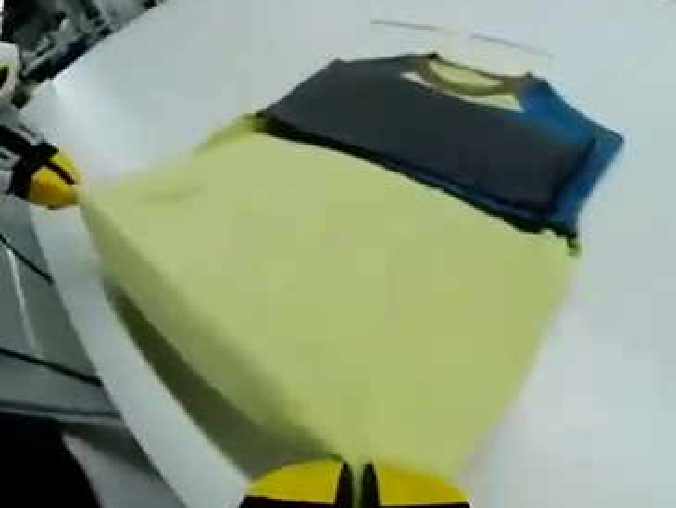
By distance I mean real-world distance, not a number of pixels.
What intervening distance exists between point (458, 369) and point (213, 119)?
409 millimetres

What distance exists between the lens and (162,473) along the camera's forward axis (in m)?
0.20

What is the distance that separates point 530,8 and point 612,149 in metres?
0.39

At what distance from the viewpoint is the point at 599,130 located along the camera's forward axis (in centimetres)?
28.2

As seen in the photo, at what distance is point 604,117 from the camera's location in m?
0.30

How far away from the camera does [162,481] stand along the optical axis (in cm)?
23.3

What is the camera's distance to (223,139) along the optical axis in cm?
37.2

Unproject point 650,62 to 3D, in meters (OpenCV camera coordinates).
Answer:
(0.404, -0.262, 0.347)

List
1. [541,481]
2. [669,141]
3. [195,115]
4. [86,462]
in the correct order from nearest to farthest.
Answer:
[541,481] < [86,462] < [669,141] < [195,115]

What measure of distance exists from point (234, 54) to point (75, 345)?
51.5 centimetres

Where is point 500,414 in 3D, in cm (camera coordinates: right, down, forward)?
(8.4, 8.2, 17.8)

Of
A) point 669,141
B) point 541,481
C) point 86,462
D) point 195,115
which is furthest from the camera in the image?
point 195,115

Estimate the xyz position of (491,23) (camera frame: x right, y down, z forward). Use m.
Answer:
(0.216, -0.336, 0.464)

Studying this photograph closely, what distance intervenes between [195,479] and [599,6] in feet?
2.76

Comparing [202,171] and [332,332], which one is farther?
[202,171]

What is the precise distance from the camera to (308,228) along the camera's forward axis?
25.8cm

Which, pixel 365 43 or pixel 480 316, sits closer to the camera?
pixel 480 316

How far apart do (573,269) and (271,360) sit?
0.620ft

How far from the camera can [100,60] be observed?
104.2 centimetres

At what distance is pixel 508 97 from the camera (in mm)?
334

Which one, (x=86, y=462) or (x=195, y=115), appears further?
(x=195, y=115)

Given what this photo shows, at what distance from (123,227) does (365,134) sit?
0.689 ft

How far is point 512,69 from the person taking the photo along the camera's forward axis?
374 mm
